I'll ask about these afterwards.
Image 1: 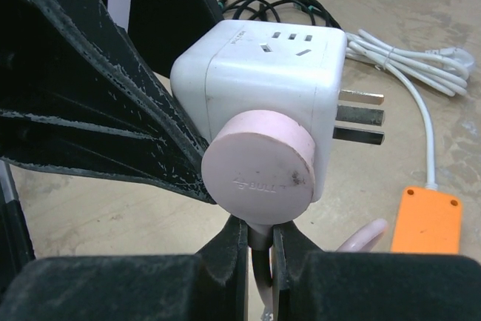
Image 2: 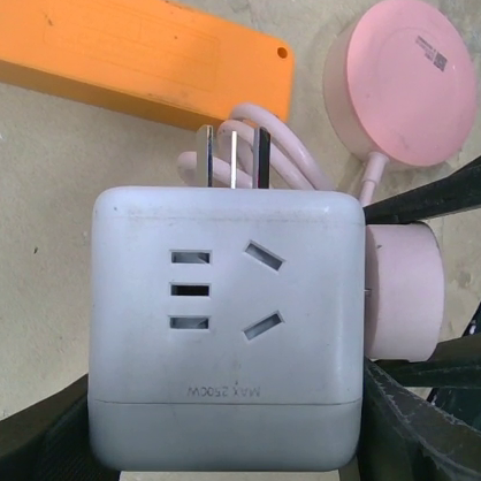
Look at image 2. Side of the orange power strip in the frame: left.
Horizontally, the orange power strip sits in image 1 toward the right.
